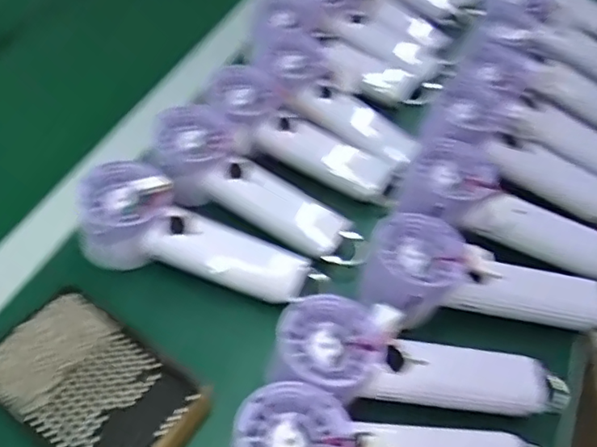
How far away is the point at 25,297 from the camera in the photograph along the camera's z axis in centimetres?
43.0

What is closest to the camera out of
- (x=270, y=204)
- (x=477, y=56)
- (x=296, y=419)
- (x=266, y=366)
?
(x=296, y=419)

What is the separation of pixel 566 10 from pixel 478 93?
0.207 meters

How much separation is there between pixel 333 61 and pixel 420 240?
0.775 ft

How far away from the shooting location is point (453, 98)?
1.764ft

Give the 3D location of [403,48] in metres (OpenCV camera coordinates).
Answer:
(0.111, -0.186, 0.647)

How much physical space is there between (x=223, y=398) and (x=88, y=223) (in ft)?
0.519

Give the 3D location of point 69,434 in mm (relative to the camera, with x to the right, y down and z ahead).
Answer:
(-143, 132, 360)

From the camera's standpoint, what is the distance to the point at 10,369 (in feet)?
1.234

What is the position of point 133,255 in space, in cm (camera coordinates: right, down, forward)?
(-12.4, 2.4, 44.0)

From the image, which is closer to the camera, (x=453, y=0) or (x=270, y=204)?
(x=270, y=204)

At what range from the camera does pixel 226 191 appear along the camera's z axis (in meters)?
0.473

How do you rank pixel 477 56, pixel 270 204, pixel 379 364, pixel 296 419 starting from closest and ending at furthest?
pixel 296 419
pixel 379 364
pixel 270 204
pixel 477 56

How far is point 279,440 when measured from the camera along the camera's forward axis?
331mm

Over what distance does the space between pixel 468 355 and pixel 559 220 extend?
15.4 cm

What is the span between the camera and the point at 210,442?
371mm

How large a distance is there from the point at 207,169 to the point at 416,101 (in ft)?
0.794

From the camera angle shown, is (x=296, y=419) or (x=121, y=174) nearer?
(x=296, y=419)

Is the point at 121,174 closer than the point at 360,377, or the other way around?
the point at 360,377

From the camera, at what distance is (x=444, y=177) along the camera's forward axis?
477mm

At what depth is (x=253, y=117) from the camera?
50.9 centimetres

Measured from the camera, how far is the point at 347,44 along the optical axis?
620 mm

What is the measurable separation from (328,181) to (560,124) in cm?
22.2
